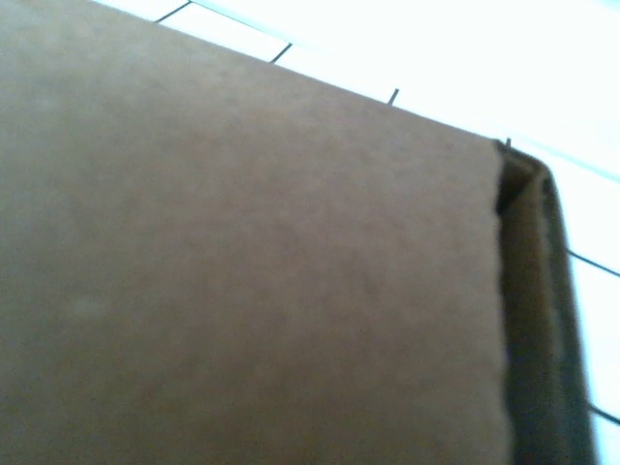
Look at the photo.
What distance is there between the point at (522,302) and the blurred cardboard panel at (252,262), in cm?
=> 14.7 cm
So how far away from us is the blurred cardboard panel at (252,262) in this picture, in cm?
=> 19.6 cm
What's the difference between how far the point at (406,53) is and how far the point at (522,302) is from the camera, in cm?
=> 12.5 cm
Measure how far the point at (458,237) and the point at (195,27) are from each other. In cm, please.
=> 26.7 cm
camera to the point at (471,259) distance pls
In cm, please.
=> 22.3 cm
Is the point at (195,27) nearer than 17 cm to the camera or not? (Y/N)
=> N
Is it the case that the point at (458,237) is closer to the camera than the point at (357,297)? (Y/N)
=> N
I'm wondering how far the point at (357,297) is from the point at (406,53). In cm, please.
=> 24.3 cm
